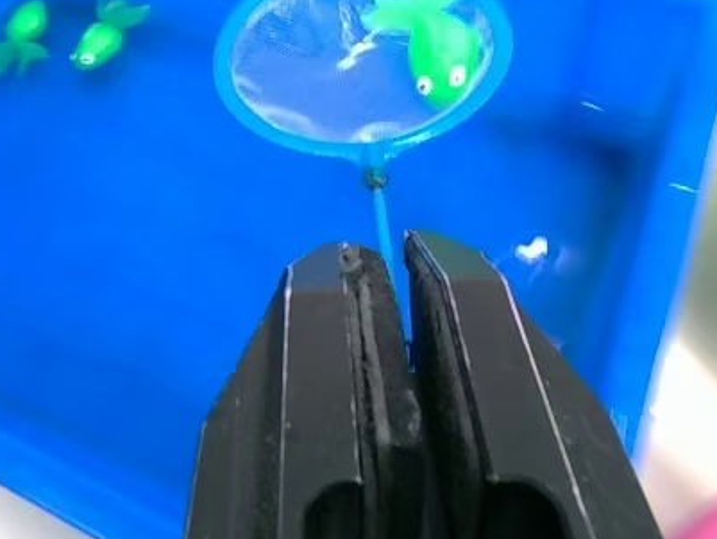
Operator: Between point [167, 258] and point [372, 40], what's the distance in meters? Leave out the unit.
Robot: 0.109
Operator: Quick one: depth of point [381, 410] in meters? Leave out the unit.
Robot: 0.064
Operator: Need depth of point [124, 106] from the camera. Measure in meters. Leave out the unit.
Robot: 0.280
